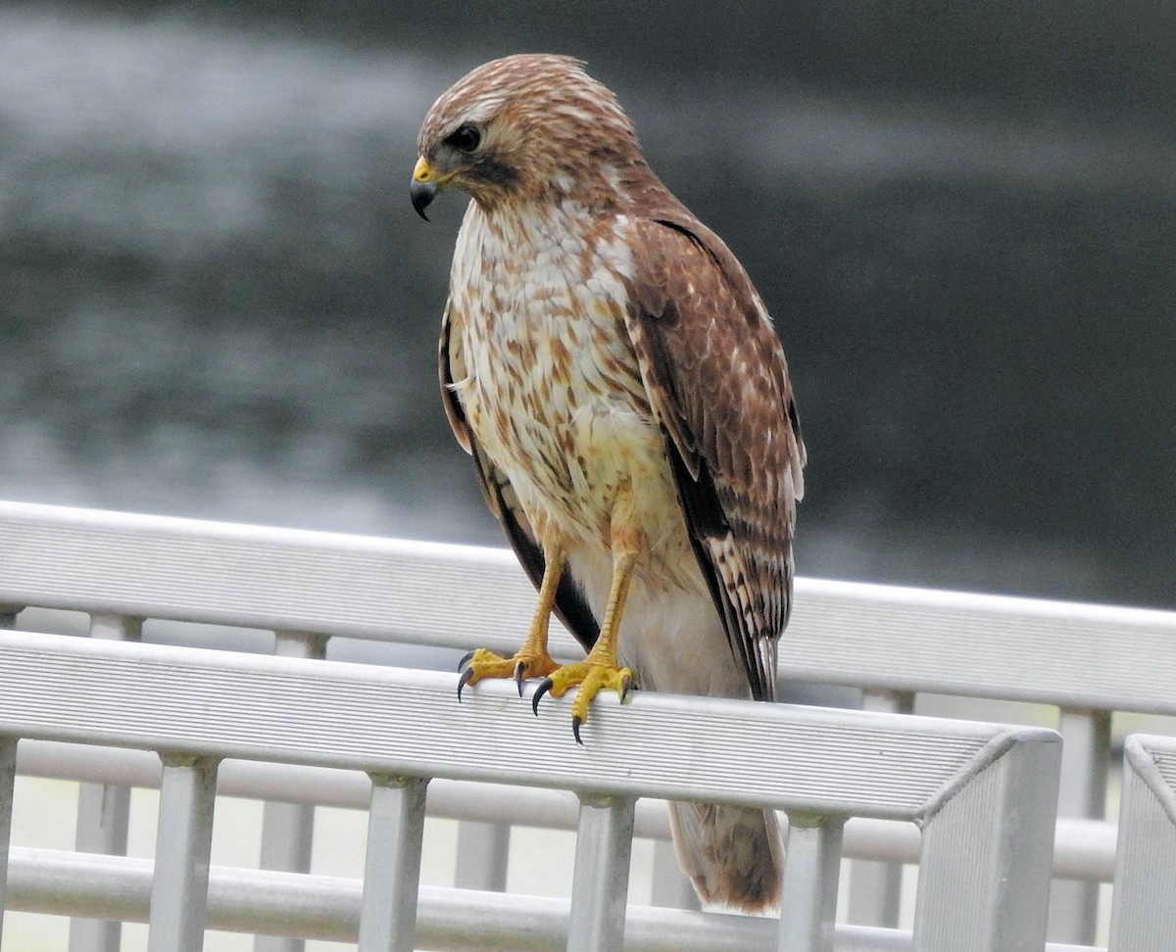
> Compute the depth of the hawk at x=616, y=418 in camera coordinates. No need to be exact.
Somewhere near 38 inches.
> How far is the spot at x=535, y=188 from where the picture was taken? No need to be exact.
Its depth is about 38 inches.
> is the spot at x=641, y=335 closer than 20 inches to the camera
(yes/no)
no
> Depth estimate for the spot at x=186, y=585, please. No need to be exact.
43 inches or so.
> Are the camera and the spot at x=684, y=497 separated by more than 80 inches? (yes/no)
no
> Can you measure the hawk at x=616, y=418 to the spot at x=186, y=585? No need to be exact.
It's about 11 inches.
